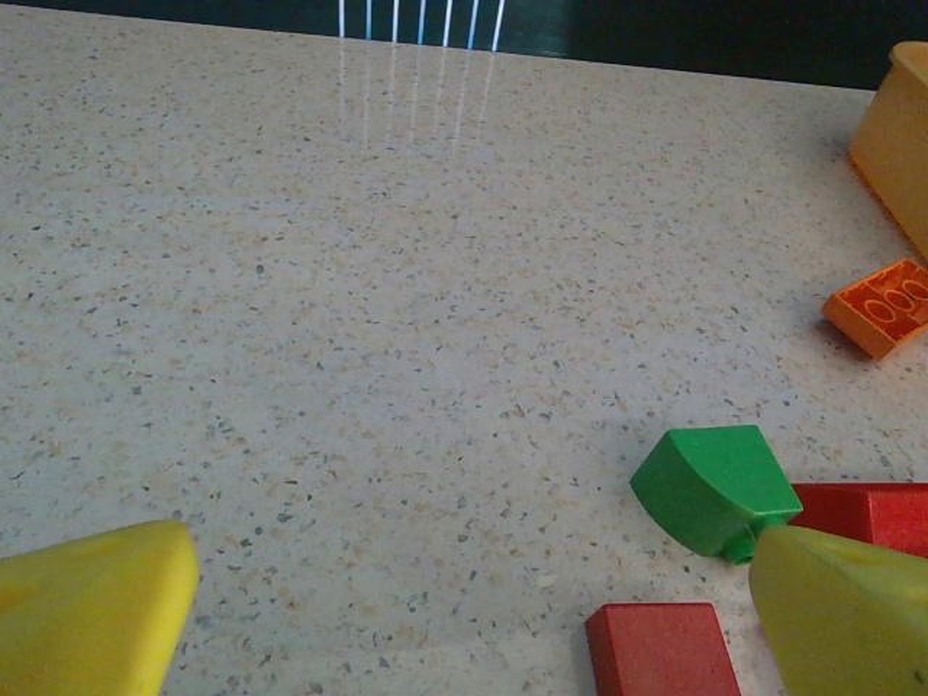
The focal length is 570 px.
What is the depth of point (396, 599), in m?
0.155
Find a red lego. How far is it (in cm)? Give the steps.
Pixel: (648, 648)
Opposite edges: (590, 649), (727, 649)
Apparent size = 727 - 590 = 137 px
Actual size ≈ 3.4 cm
Depth = focal length · actual size / apparent size = 570 · 3.4 / 137 = 14.1 cm
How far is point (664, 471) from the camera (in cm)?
17.3
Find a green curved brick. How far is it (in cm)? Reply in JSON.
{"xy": [711, 485], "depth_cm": 15.8}
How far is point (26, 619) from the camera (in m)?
0.062
